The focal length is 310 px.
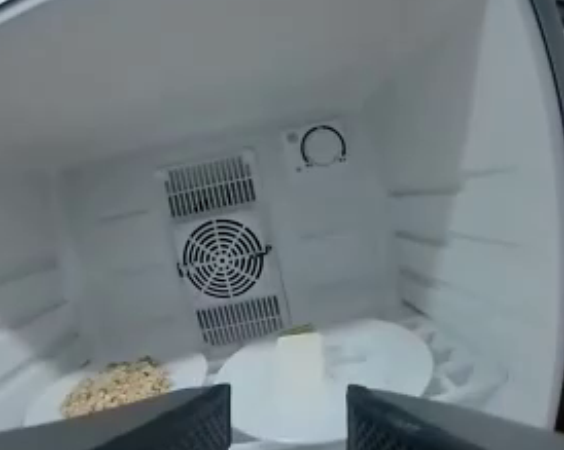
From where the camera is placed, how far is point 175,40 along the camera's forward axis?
148 mm

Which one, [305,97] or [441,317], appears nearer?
[441,317]

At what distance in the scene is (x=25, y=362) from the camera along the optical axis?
20.9cm

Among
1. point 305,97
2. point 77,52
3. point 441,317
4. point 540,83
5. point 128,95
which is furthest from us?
point 305,97

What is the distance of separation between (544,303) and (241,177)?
267mm

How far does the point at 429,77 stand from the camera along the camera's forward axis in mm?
183

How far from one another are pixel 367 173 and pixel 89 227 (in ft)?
0.976

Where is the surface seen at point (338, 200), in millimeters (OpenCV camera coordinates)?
(58, -25, 314)

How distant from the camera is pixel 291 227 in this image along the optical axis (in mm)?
315

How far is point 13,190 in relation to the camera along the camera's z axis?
0.236 meters

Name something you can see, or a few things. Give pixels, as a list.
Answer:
- white plate (336, 366)

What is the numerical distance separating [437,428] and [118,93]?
0.240 meters

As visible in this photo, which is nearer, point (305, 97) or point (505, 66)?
point (505, 66)

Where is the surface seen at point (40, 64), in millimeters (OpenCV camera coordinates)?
(-126, -84, 130)

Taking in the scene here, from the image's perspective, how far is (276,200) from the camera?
0.312 metres

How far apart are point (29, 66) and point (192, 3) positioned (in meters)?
0.092

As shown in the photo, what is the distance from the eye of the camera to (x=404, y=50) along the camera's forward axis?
7.43 inches

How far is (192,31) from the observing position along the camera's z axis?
14.4cm
